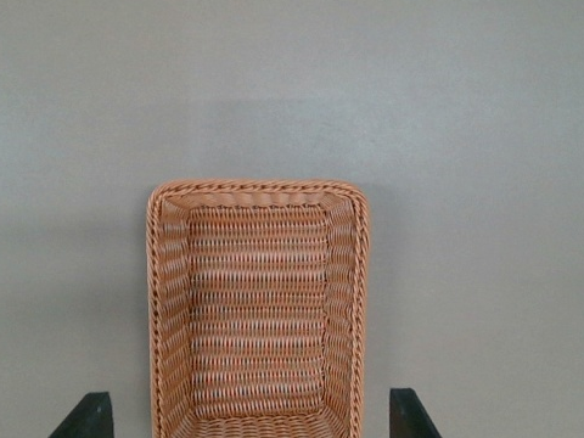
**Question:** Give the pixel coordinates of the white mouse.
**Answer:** Not in the image

